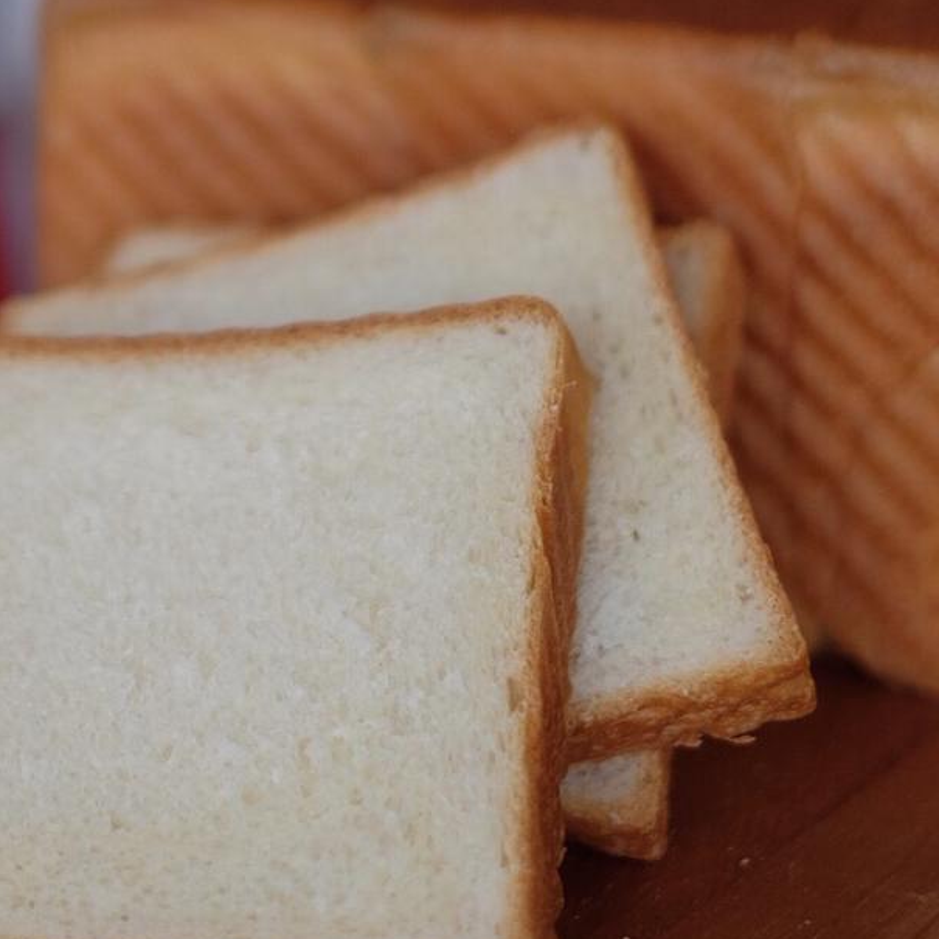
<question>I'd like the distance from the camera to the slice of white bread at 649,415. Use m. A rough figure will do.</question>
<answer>0.61 metres</answer>
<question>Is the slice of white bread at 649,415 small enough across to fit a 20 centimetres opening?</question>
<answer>yes</answer>
